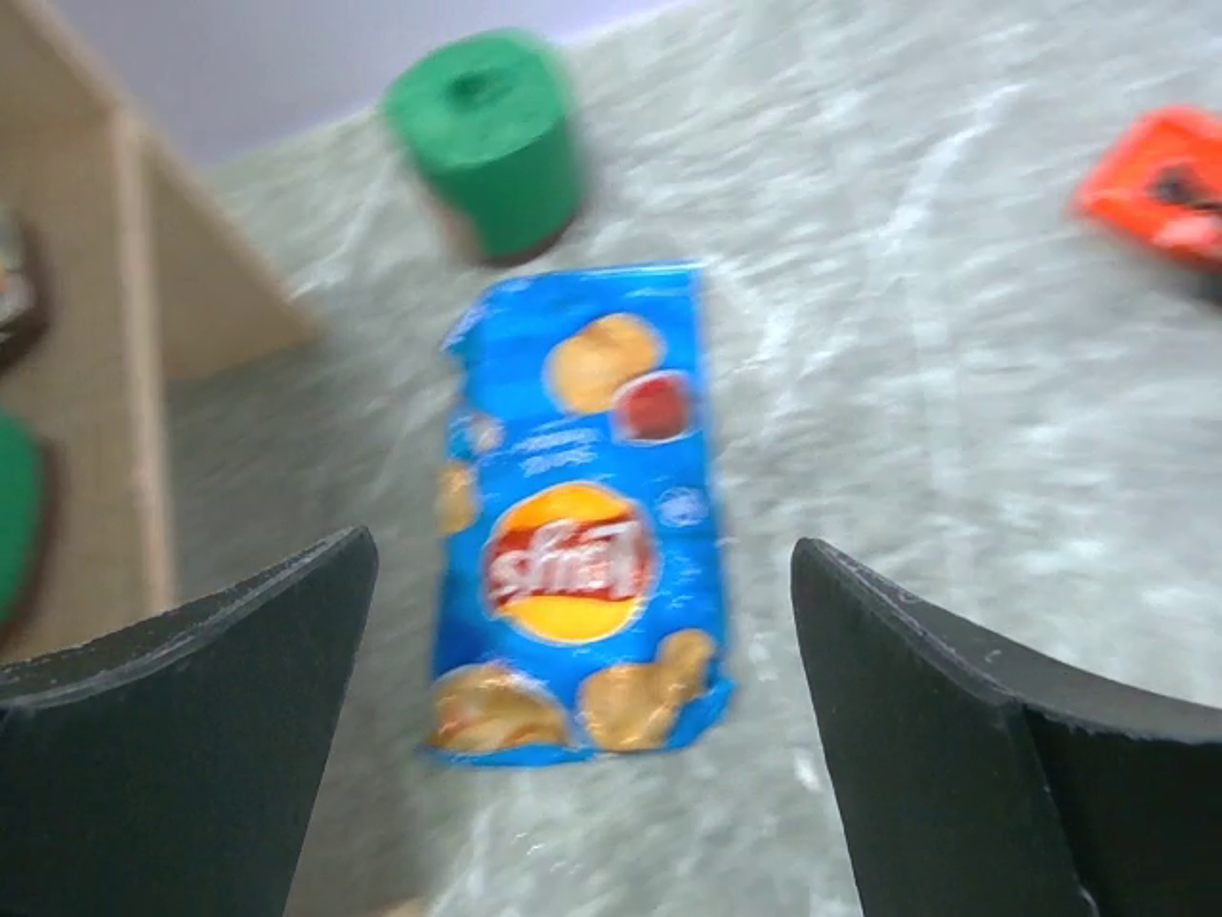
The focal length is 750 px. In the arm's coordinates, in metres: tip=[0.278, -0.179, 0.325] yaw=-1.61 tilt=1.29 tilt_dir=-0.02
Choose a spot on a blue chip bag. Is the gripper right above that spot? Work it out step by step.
Blue chip bag: at (579, 648)
Where the gripper would land: (623, 700)
Error right in the image ≈ -0.025 m
Error up in the image ≈ 0.029 m
Image right, in the arm's axes = (cos(yaw), sin(yaw)) = (cos(-1.61), sin(-1.61)) = (-0.039, -0.999)
Image up, in the arm's axes = (-sin(yaw), cos(yaw)) = (0.999, -0.039)
Move = error right × image right + error up × image up = -0.025 × (-0.039, -0.999) + 0.029 × (0.999, -0.039) = (0.030, 0.024) m
New position = tip + move = (0.278, -0.179) + (0.030, 0.024) = (0.308, -0.155) m
Length of the move = √(0.030² + 0.024²) = 0.038 m
Lined up (within 0.02 m)? 0.038 ≥ 0.02, so no
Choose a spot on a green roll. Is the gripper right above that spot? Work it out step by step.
Green roll: at (478, 115)
Where the gripper would land: (623, 700)
Error right in the image ≈ -0.089 m
Error up in the image ≈ 0.335 m
Image right, in the arm's axes = (cos(yaw), sin(yaw)) = (cos(-1.61), sin(-1.61)) = (-0.039, -0.999)
Image up, in the arm's axes = (-sin(yaw), cos(yaw)) = (0.999, -0.039)
Move = error right × image right + error up × image up = -0.089 × (-0.039, -0.999) + 0.335 × (0.999, -0.039) = (0.338, 0.076) m
New position = tip + move = (0.278, -0.179) + (0.338, 0.076) = (0.616, -0.103) m
Length of the move = √(0.338² + 0.076²) = 0.346 m
Lined up (within 0.02 m)? 0.346 ≥ 0.02, so no
